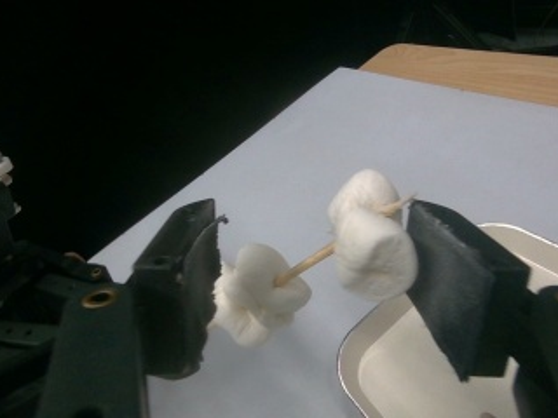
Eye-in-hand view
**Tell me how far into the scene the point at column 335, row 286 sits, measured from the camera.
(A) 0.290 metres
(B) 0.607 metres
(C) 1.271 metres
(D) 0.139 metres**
(A)

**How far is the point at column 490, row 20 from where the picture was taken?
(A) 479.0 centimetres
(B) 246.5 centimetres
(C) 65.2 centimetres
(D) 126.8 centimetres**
(D)

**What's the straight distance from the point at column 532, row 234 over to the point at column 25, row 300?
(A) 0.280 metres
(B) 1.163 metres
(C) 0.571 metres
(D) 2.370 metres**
(A)

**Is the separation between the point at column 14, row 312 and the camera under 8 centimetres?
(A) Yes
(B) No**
(B)

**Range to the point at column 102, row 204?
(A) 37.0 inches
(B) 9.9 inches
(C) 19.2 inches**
(A)

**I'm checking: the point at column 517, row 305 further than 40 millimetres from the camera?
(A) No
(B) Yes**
(B)

